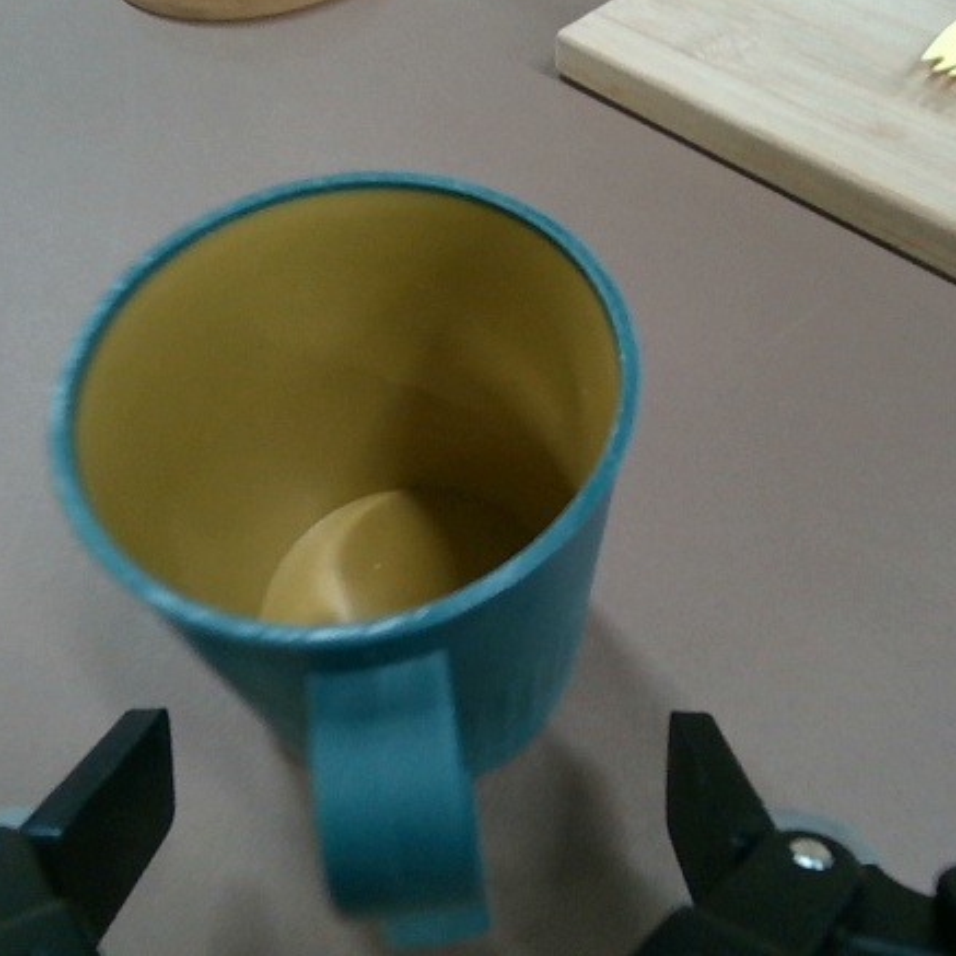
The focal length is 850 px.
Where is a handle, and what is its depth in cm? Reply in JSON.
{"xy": [394, 808], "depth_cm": 10.2}
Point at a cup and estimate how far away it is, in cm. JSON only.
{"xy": [342, 414], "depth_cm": 18.6}
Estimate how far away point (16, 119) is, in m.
0.332
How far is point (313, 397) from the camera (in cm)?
17.9
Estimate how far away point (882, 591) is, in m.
0.199
